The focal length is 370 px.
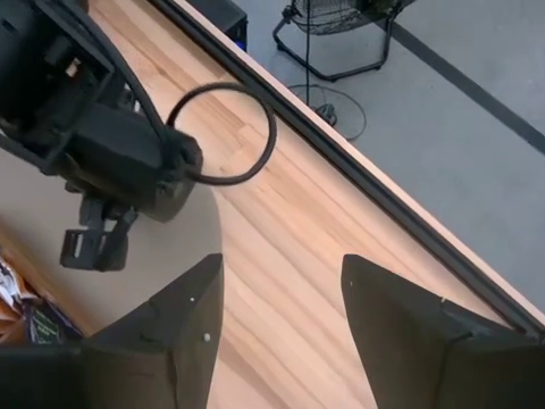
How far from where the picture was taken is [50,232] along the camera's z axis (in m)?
0.433

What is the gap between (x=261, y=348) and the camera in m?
0.417

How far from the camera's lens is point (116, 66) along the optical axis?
8.05 inches

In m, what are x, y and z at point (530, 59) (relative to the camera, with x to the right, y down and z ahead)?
(1.088, -0.611, 1.603)

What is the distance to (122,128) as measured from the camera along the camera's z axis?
206 millimetres

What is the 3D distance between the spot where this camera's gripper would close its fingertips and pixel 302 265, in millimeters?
343

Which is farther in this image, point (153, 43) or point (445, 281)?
point (153, 43)

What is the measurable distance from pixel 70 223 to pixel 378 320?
0.447 m

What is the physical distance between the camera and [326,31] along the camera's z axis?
139.1cm

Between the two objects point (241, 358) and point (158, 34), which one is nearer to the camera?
point (241, 358)

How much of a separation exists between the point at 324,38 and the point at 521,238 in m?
1.083

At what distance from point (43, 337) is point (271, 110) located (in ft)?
1.225

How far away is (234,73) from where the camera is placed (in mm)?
505

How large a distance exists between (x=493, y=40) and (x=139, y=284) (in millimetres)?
1808

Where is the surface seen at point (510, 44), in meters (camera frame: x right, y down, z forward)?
(1.014, -0.681, 1.618)

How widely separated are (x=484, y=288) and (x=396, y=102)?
1.192 m

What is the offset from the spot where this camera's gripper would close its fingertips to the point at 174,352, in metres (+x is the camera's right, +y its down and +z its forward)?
(-0.020, 0.004, -0.053)

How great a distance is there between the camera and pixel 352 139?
56.57 inches

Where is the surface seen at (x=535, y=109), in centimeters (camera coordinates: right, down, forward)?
(106.0, -38.3, 153.5)

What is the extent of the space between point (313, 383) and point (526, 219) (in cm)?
133.2

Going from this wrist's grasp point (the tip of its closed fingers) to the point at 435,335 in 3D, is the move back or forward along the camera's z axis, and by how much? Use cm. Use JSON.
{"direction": "back", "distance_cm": 4.5}

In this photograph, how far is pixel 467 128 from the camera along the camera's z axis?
148.5 cm

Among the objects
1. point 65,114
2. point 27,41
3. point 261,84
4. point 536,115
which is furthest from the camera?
point 536,115

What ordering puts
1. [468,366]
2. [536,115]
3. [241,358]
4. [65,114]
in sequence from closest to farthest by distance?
[468,366] < [65,114] < [241,358] < [536,115]

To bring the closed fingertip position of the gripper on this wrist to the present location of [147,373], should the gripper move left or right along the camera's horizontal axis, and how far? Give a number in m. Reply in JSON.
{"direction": "left", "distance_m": 0.020}

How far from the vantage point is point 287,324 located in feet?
1.398

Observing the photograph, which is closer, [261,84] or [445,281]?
[445,281]
